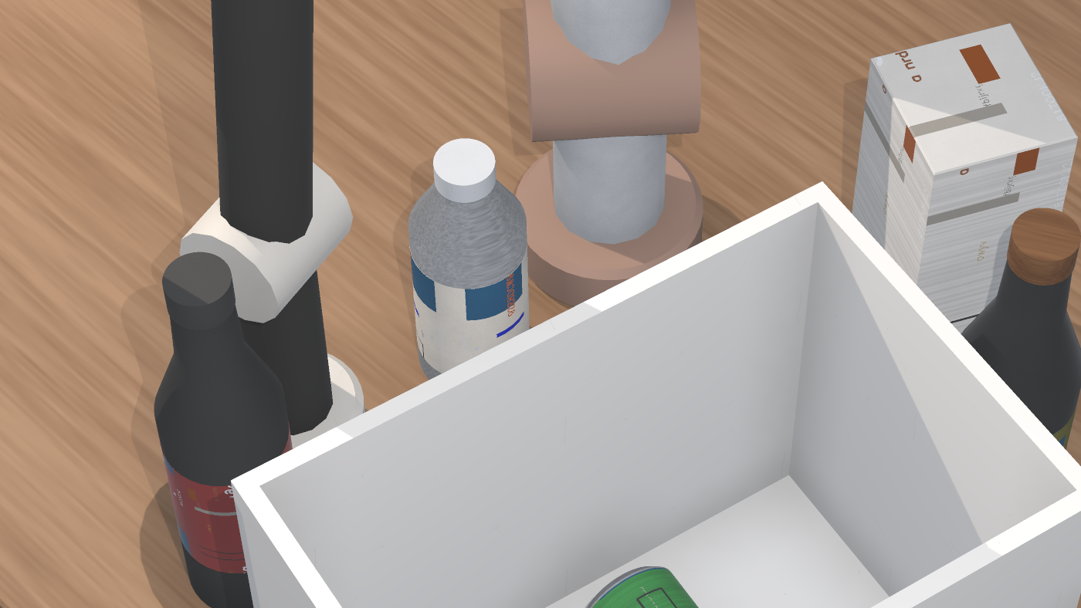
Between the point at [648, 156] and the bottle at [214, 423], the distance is 29 cm.
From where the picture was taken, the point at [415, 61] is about 158 cm away.
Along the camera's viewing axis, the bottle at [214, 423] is 123 cm out.
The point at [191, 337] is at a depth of 120 cm.
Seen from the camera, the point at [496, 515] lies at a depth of 126 cm.
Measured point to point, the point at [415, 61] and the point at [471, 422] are 43 cm apart.
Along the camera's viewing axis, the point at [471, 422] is 119 cm out.
